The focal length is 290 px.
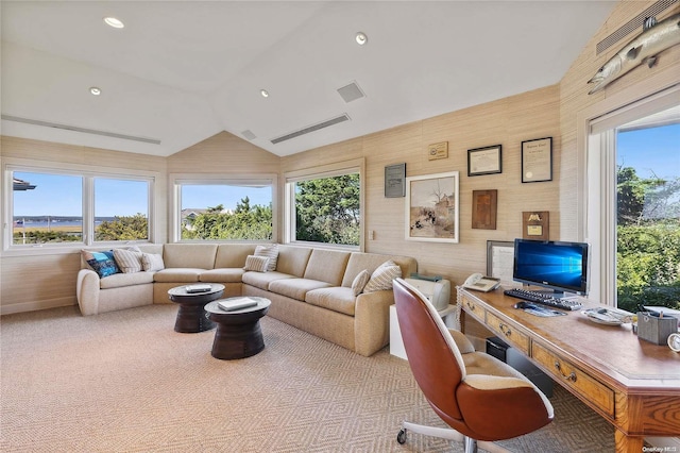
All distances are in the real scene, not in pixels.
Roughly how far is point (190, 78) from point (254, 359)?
352cm

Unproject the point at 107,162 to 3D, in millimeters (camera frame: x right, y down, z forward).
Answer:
(-3856, -1068, 4891)

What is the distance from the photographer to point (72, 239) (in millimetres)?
4746

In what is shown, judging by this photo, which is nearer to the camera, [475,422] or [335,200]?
[475,422]

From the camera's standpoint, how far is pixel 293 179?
5.34 metres

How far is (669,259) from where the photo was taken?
1730 millimetres

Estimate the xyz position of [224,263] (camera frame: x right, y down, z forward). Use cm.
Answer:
(-205, 65, 524)

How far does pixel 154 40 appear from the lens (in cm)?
300

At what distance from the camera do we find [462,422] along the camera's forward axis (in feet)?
4.15

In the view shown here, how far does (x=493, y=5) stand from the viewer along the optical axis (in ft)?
6.85

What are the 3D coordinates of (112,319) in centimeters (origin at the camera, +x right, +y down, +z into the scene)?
(-301, 123, 389)

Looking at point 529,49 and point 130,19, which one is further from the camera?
point 130,19

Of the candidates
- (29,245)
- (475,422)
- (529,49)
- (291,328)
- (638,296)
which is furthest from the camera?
(29,245)

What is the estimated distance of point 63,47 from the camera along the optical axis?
3.11m

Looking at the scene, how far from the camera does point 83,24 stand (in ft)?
9.11

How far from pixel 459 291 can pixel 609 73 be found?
70.0 inches

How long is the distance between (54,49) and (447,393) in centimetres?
476

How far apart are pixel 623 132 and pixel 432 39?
1539 millimetres

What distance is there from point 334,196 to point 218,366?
9.76ft

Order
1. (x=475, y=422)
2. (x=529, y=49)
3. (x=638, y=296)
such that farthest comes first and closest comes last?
(x=529, y=49)
(x=638, y=296)
(x=475, y=422)

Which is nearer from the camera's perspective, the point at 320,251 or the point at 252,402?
the point at 252,402

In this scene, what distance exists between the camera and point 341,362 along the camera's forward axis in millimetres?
2766

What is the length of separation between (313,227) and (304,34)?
3.02 m
